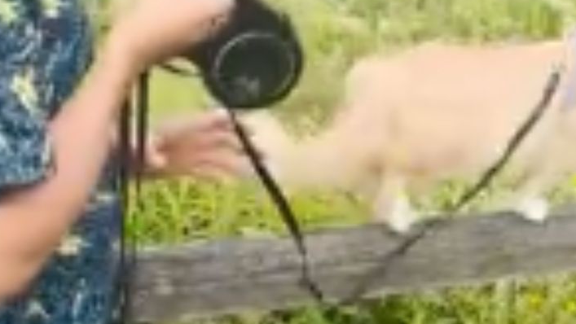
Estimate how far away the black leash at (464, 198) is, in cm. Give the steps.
Opposite edges: (562, 75), (348, 305)
Physical size ≈ 26.6 cm
Apparent size = √((562 - 348)² + (305 - 75)²) = 314 px
Focal length ≈ 1930 px
Distance from the camera = focal length · physical size / apparent size = 1930 · 26.6 / 314 = 163.5 cm
